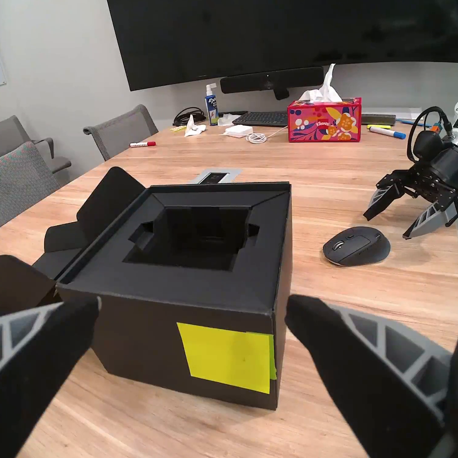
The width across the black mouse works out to 2 inches.
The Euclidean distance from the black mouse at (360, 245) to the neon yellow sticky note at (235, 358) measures 12 inches.
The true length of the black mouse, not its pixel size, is 4 inches.
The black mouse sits 17 inches from the camera.
